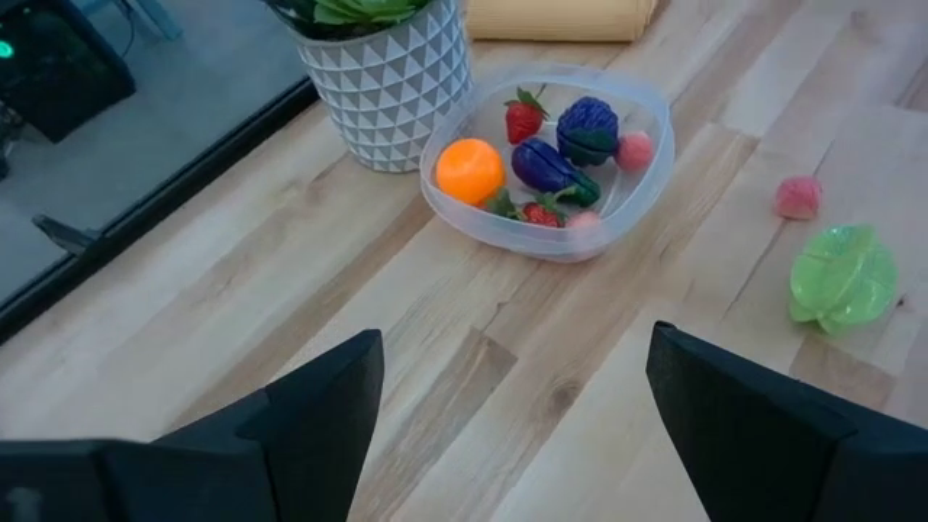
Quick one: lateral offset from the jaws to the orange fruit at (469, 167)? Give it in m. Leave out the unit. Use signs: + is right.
-0.011
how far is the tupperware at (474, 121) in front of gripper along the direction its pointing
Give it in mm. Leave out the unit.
321
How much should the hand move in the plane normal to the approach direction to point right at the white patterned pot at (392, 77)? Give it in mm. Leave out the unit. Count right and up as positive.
(-67, 68)
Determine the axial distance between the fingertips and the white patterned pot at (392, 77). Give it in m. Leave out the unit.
0.273
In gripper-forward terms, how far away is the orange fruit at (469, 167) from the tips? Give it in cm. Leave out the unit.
24.7
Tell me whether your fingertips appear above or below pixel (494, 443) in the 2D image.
above
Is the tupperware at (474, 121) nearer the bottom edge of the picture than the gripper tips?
no
